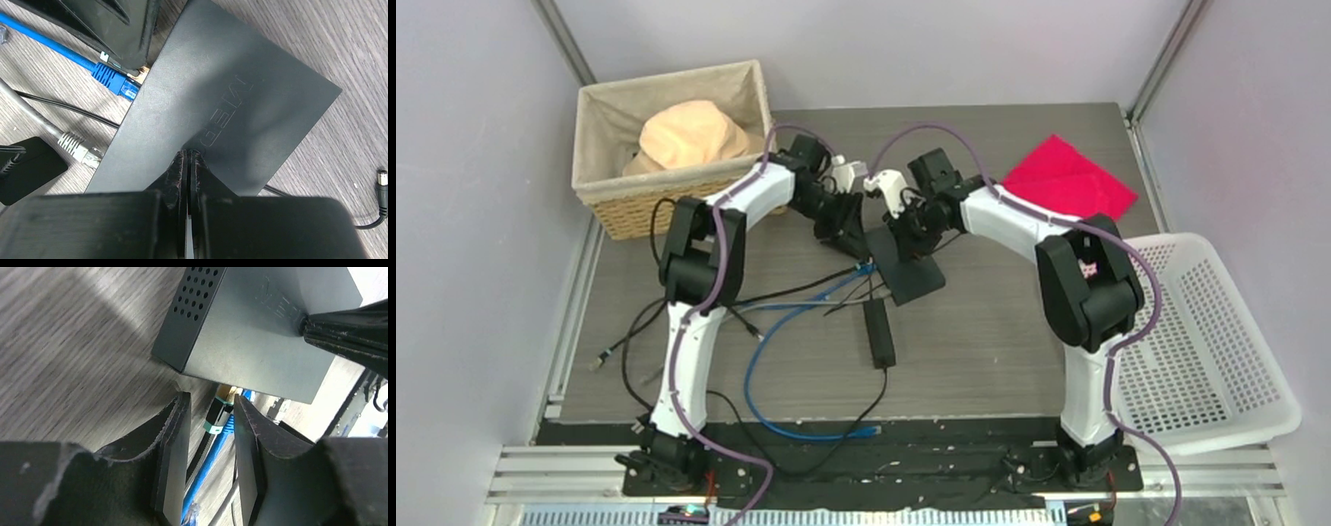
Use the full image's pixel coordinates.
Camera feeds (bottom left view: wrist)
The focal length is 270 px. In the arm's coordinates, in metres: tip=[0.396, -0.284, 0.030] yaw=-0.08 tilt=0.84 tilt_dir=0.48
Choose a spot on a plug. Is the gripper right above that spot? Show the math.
Plug: pixel (217, 417)
Where the gripper would land: (209, 396)
Gap right in the picture ≈ 0.000 m
Gap up in the picture ≈ -0.011 m
Picture right, in the arm's axes = (cos(yaw), sin(yaw)) = (cos(-0.08), sin(-0.08)) = (0.997, -0.080)
Picture up, in the arm's axes = (-sin(yaw), cos(yaw)) = (0.080, 0.997)
Move = gap right × picture right + gap up × picture up = 0.000 × (0.997, -0.080) + (-0.011) × (0.080, 0.997) = (-0.001, -0.011) m
New position = tip + move = (0.396, -0.284) + (-0.001, -0.011) = (0.395, -0.295) m
Distance to move = √((-0.001)² + (-0.011)²) = 0.011 m
Lined up (within 0.02 m)? 0.011 < 0.02, so yes
